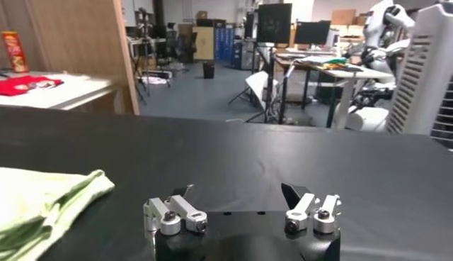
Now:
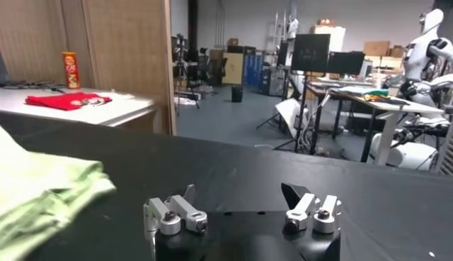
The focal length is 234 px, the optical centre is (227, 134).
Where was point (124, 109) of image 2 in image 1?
[79, 91]
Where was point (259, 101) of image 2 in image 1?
[231, 76]
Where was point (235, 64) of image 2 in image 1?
[206, 39]
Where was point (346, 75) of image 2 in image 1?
[313, 45]
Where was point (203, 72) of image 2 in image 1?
[172, 49]
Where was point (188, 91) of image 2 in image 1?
[157, 70]
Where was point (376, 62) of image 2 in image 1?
[343, 31]
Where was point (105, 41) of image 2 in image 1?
[51, 18]
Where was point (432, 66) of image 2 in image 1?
[388, 33]
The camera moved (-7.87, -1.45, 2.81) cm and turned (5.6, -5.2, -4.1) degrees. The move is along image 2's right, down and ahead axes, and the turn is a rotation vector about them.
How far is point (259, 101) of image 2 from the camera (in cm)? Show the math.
In image 1: (231, 76)
Lens distortion: small
With the camera's turn undone = (231, 76) rotated by (-5.6, 5.2, 4.1) degrees = (255, 101)
Disparity in x = 255 - 259 = -4 px, too small to triangulate
Estimated depth ≈ 549.1 cm
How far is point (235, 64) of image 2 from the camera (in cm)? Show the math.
In image 1: (206, 39)
Lens distortion: small
With the camera's turn undone = (206, 39) rotated by (-5.6, 5.2, 4.1) degrees = (233, 64)
Disparity in x = 233 - 235 = -2 px, too small to triangulate
Estimated depth ≈ 719.1 cm
